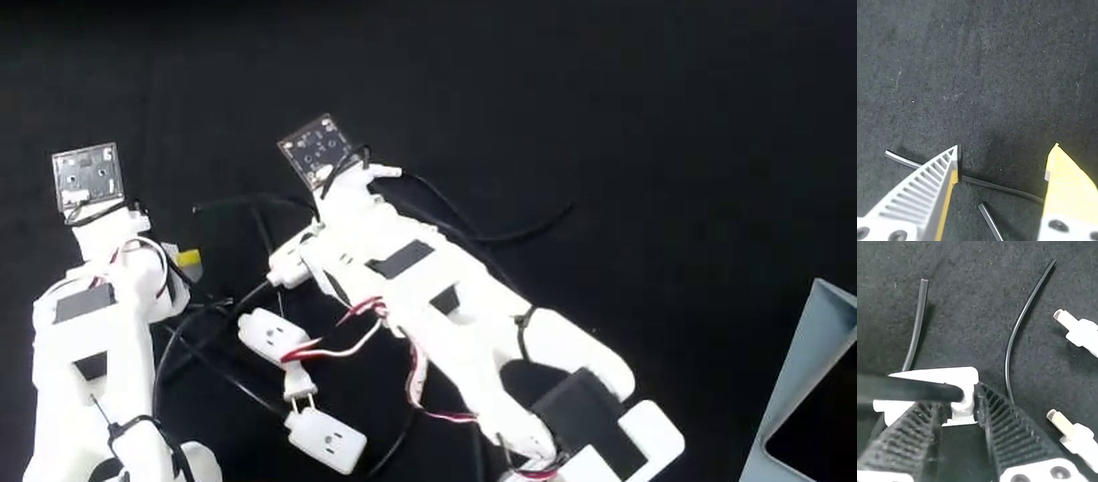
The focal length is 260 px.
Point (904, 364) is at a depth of 15.0 cm.
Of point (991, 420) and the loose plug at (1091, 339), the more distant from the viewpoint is the loose plug at (1091, 339).
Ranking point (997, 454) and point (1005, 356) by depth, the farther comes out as point (1005, 356).
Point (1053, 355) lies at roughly 15.1 cm from the camera.
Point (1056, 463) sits 8.0 cm from the camera.
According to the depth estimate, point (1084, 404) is 14.6 cm from the camera.
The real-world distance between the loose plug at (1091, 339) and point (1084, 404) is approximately 3.7 cm.
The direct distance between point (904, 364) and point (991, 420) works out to 7.0 cm.
